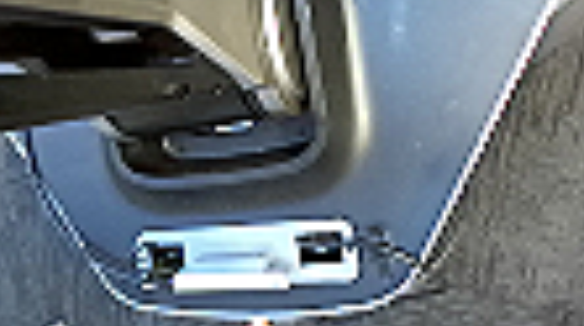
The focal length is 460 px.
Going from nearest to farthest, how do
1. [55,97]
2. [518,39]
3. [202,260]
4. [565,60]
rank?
[55,97] < [518,39] < [202,260] < [565,60]

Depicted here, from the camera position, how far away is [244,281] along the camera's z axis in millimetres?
403

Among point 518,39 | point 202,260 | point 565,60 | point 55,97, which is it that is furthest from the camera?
point 565,60

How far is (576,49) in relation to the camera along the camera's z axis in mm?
577

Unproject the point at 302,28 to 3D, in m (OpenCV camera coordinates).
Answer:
(0.008, -0.107, 0.363)

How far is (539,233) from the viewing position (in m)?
0.639

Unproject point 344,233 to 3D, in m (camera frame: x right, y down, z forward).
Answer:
(0.045, 0.061, 0.402)

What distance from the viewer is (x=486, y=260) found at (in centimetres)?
66.8

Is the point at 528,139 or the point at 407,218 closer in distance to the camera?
the point at 407,218

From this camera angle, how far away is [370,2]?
37.6 cm

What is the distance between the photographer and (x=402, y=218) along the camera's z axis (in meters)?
0.387

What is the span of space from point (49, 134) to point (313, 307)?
33.5 cm

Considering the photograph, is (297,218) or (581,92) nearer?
(297,218)

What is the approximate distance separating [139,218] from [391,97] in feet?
0.901

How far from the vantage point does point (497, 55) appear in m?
0.352

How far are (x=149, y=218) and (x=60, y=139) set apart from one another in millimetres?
138

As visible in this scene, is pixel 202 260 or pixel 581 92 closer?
pixel 202 260

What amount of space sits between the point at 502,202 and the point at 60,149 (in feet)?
1.856

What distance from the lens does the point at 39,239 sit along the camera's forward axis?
90.2 cm

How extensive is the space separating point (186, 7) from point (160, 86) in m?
0.050

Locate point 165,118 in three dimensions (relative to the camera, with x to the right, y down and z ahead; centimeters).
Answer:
(-10.5, -3.7, 37.6)

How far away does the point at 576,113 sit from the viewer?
1.944 feet

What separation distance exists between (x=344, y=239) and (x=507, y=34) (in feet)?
0.685
